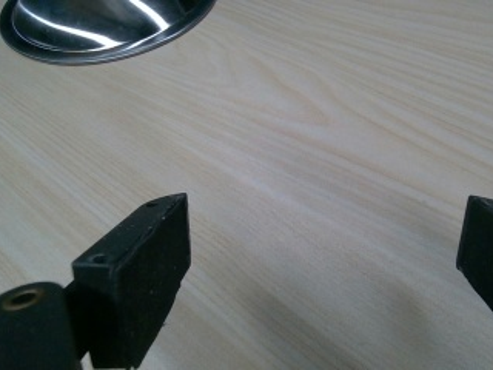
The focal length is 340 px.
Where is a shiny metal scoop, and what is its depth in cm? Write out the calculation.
Pixel: (60, 31)
Edge pixels: (0, 32), (185, 32)
Span in pixels = 185 − 0 = 185 px
Physical span ≈ 12.0 cm
Depth = focal length × physical span / span in pixels = 340 × 12.0 / 185 = 22.1 cm
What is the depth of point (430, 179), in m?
0.147
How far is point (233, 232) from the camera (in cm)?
13.7
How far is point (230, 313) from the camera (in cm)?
11.9
